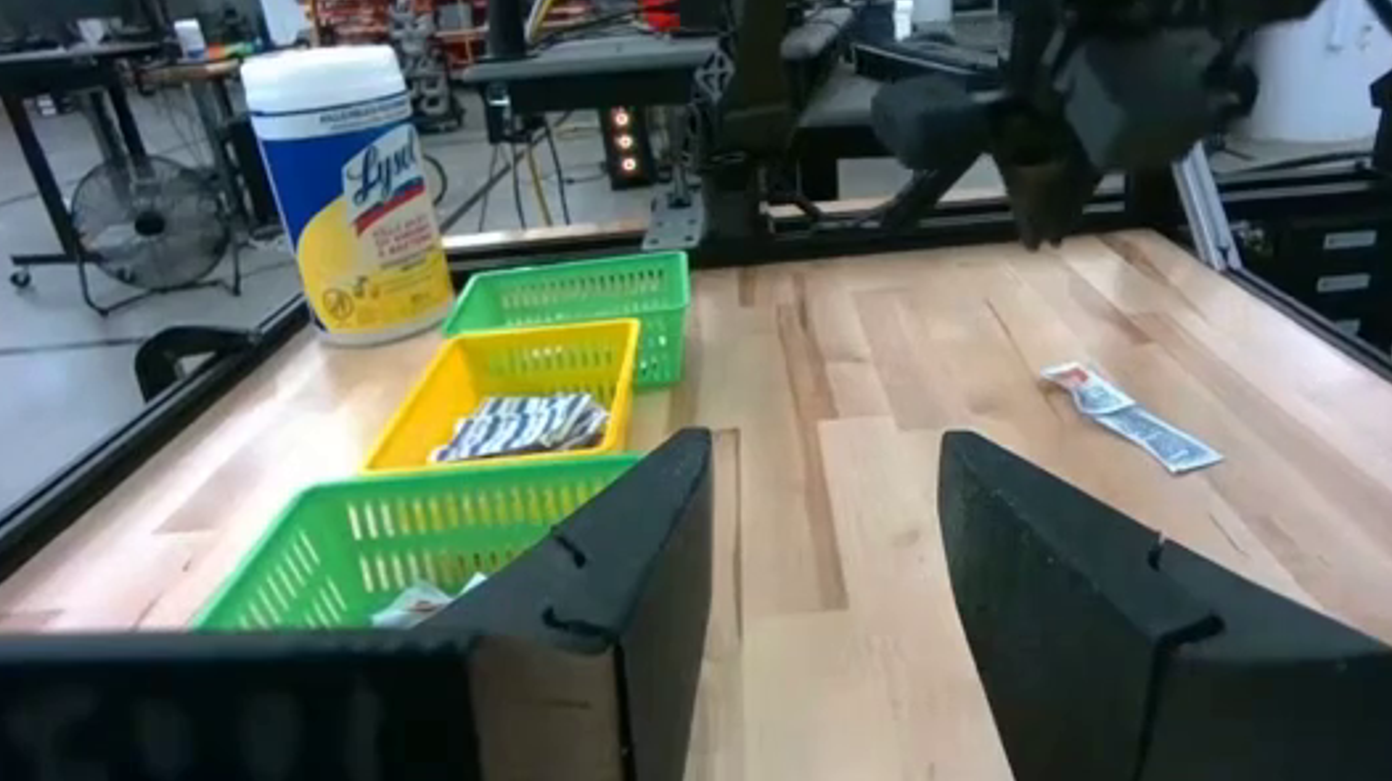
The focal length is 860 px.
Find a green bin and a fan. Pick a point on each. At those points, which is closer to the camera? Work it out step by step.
Green bin: pixel (633, 284), depth ≈ 65.8 cm
Fan: pixel (152, 226), depth ≈ 334.7 cm
Depths: 65.8 < 334.7
Closer to the camera: green bin
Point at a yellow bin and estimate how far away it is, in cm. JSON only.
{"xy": [575, 358], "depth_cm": 56.2}
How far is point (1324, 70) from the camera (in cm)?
343.7
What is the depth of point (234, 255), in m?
3.453
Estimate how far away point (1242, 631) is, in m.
0.059
